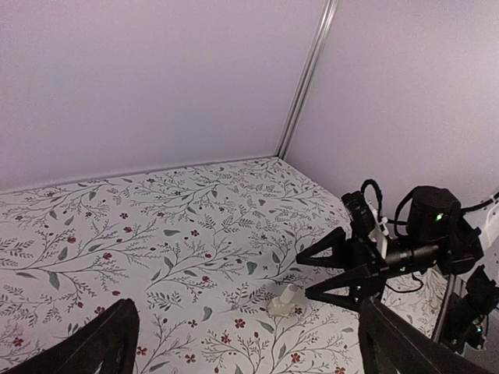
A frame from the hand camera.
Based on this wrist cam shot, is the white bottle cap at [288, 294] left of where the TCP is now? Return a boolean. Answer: False
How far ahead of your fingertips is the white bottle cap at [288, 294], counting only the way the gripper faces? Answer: 20.4 centimetres.
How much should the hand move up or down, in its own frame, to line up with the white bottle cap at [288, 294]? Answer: Down: 22.4 centimetres.
